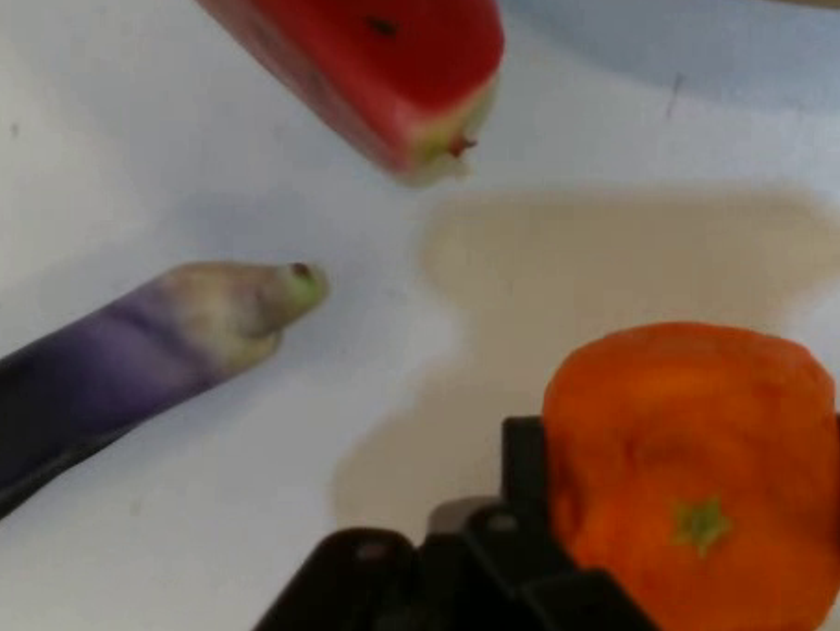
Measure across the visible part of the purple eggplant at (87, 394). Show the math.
True span ~ 3.0 cm
Edge pixels: (50, 334), (115, 439)
Apparent span = sqrt((115 - 50)**2 + (439 - 334)**2) = 123 px
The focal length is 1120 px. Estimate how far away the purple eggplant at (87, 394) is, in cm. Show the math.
Depth = focal length * true span / apparent span = 1120 * 3.0 / 123 = 27.3 cm
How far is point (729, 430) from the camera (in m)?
0.168
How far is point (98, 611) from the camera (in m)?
0.307
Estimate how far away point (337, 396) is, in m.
0.288
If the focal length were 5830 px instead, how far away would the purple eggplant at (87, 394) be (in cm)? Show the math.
Depth = focal length * true span / apparent span = 5830 * 3.0 / 123 = 142.2 cm
